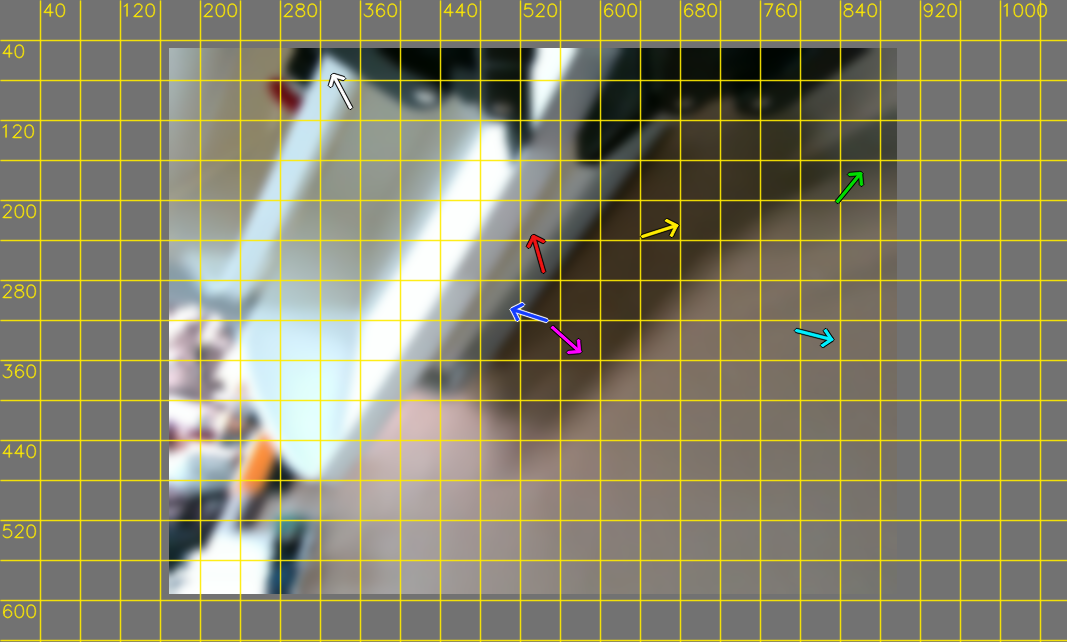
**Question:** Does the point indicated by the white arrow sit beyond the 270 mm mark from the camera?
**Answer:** No

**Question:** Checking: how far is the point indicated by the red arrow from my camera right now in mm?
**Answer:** 270

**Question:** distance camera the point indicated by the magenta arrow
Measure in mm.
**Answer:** 232

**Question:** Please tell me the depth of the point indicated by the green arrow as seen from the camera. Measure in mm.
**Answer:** 151

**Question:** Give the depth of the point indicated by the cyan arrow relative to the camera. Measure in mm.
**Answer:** 136

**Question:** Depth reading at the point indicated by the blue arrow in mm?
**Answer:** 289

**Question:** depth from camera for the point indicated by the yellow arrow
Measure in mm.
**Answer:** 213

